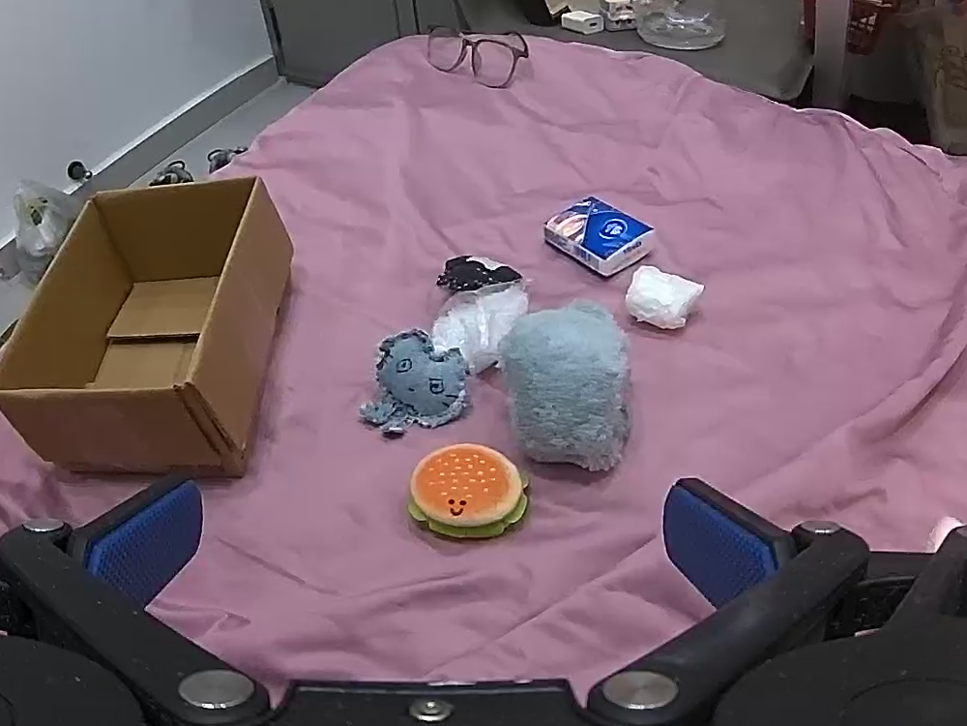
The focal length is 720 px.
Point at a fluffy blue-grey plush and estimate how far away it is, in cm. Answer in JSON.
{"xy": [562, 361], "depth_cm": 36.8}
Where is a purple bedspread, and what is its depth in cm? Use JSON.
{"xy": [911, 339], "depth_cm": 42.4}
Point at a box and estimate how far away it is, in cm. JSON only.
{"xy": [131, 361], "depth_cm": 53.0}
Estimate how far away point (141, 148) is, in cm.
162.3
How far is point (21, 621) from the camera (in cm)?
7.7
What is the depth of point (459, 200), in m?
0.609
